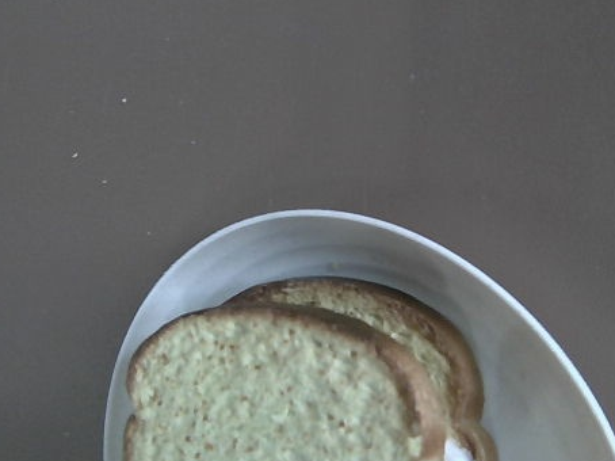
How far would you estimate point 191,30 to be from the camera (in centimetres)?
26.5

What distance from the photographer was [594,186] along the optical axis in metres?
0.18

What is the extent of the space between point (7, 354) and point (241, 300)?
0.616 ft

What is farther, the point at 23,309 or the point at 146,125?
the point at 23,309

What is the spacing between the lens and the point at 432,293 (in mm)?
195

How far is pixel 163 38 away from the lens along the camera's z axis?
0.27 m

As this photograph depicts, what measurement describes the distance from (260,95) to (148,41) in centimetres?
6.9

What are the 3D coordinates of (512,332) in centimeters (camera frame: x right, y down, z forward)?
(5.8, 2.9, 17.3)

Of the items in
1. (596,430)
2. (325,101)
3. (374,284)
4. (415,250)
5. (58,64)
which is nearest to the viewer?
(596,430)

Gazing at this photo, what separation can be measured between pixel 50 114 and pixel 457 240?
0.22 metres

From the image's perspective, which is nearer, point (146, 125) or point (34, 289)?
point (146, 125)

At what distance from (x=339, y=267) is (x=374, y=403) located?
0.06m

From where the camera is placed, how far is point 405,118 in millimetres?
211

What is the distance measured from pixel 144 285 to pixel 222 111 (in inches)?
3.42

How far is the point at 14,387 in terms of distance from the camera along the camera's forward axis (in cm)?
34.2

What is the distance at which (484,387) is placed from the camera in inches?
7.57

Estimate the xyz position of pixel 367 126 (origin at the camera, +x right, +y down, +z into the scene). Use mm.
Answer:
(21, -36, 219)

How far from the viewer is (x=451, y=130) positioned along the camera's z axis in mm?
202

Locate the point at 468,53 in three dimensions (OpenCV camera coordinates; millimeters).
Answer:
(51, -56, 199)

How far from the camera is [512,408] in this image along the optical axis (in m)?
0.19

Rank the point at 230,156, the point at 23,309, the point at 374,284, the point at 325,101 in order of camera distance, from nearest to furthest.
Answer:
the point at 374,284
the point at 325,101
the point at 230,156
the point at 23,309

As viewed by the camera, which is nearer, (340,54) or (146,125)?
(340,54)

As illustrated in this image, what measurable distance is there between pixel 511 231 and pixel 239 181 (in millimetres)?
110
